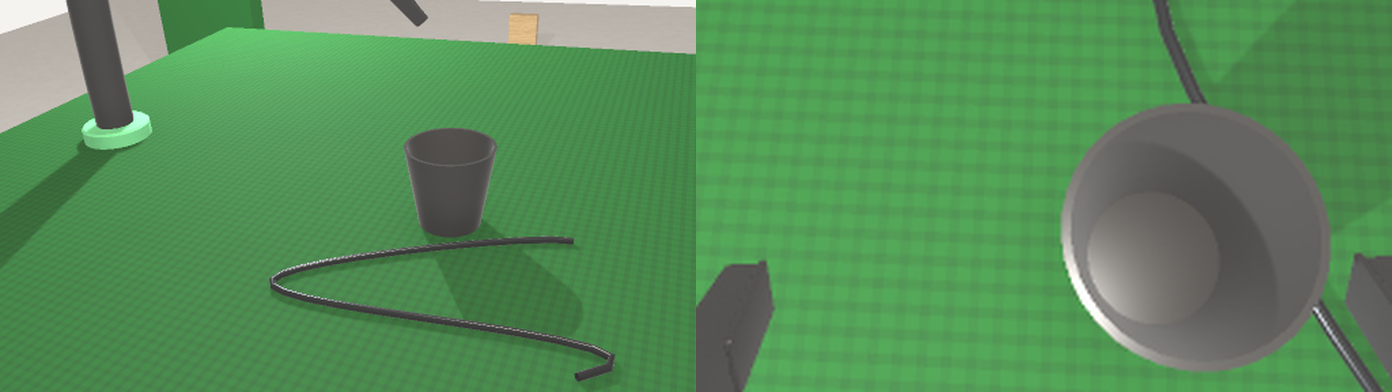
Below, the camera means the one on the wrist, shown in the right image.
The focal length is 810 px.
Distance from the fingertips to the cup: 20.9 cm.
